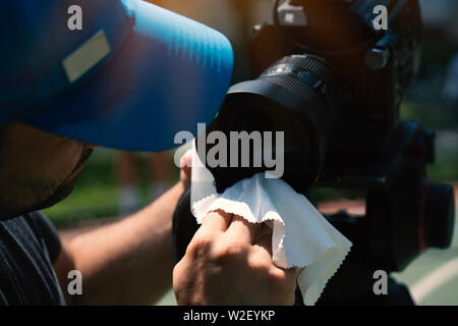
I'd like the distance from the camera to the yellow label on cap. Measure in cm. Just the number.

57.1

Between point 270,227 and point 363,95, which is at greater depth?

point 363,95

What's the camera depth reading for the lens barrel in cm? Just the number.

60.0

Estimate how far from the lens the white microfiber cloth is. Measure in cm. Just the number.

58.2

